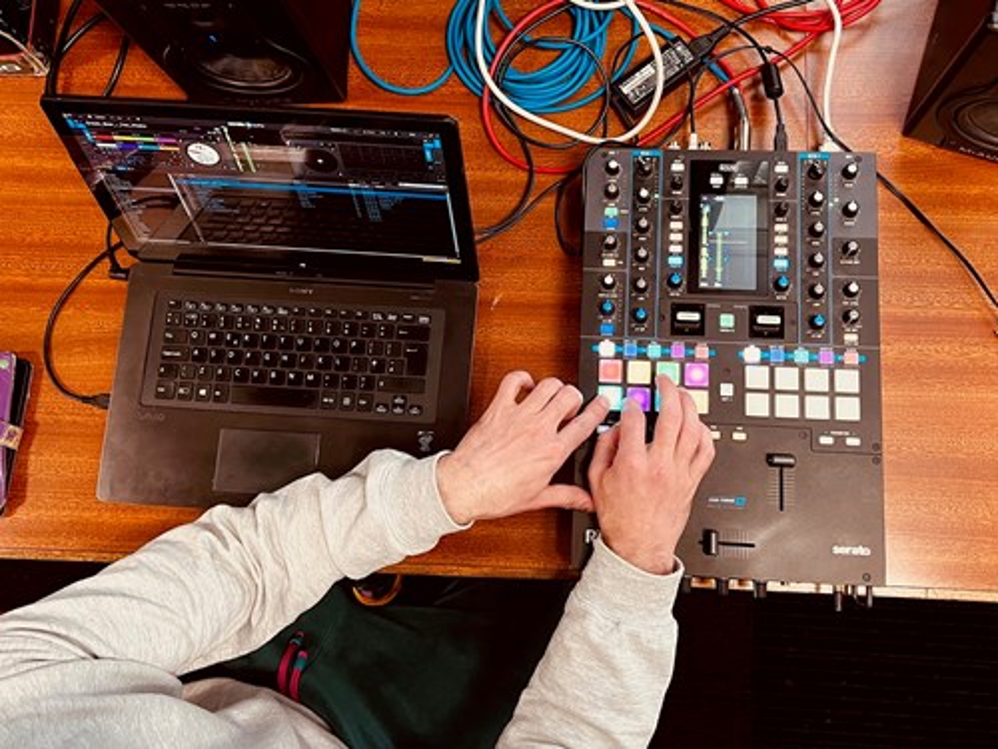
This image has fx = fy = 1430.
Determine whether the surface at 987,264 is located at a distance greater than 200 cm from the camera. Yes or no?
No.
Tell me the distance between the dj controller at 745,346 and the laptop keyboard at 296,358.
40 cm.
Is the surface at 300,150 in excess of 200 cm from the lens? Yes or no?
No.
the laptop keyboard further than 190 cm from cam
Yes or no?
No.
The surface at 462,638 further away than the dj controller? Yes or no?
Yes.
Please determine how far apart the surface at 987,264 and the surface at 300,150 are.
61 cm.
Could you estimate how far the laptop screen at 272,182 is from the camera?
120 cm.
Could you estimate how far the black laptop is from the camera?
130 cm.
